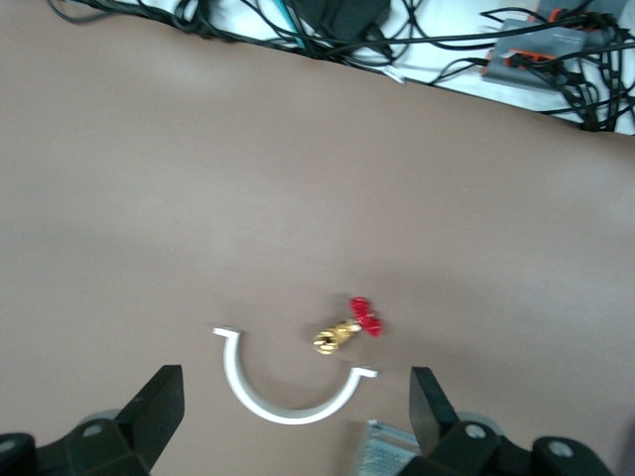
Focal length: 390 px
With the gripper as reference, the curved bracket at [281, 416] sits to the left.
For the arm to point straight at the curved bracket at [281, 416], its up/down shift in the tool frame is 0.173m down.
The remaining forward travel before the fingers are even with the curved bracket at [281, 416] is 0.284m.
